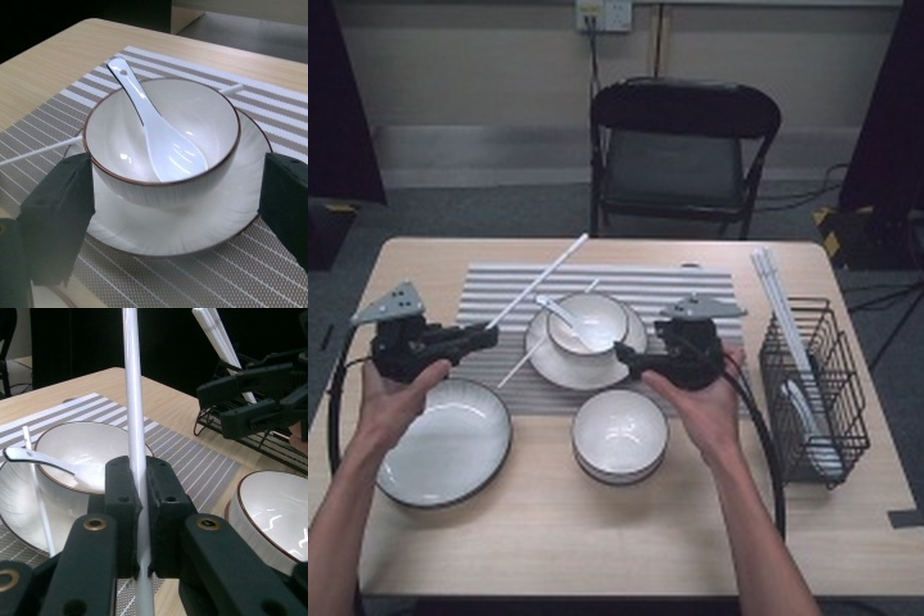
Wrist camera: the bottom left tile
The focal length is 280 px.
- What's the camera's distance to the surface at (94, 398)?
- 51.8 centimeters
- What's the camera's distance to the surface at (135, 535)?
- 8.0 centimeters
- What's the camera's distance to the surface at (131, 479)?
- 9.2 centimeters
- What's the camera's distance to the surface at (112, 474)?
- 9.4 centimeters
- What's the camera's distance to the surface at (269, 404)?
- 22.5 centimeters
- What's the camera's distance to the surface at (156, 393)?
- 61.5 centimeters
